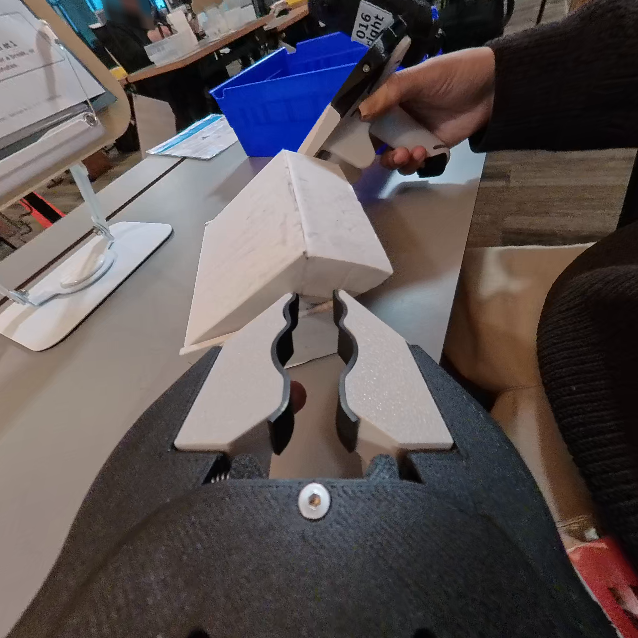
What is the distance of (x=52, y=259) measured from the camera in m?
0.443

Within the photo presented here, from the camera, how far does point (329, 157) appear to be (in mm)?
269

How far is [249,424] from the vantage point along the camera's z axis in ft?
0.222

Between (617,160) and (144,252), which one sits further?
(617,160)

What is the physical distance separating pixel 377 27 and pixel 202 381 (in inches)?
13.60

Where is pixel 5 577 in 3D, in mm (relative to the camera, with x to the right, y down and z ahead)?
(-195, 161, 166)

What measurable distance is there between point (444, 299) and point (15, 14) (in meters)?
0.467

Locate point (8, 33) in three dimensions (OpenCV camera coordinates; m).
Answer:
(-0.284, -0.260, 0.244)

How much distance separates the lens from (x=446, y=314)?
0.199 metres

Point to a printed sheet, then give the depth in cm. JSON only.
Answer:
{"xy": [196, 141], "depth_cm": 63.8}

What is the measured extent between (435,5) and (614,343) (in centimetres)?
294.0

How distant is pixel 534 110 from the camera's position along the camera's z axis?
24.4 centimetres

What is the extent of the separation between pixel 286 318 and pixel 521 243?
1380mm

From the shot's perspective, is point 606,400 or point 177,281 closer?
point 606,400

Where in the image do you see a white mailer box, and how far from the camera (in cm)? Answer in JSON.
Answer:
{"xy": [262, 248], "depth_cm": 16.1}

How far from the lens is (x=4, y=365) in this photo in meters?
0.300

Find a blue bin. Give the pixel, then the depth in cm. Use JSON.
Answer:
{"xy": [286, 114], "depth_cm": 38.7}

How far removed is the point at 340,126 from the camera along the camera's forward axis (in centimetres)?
23.5

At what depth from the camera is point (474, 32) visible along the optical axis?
1395 mm
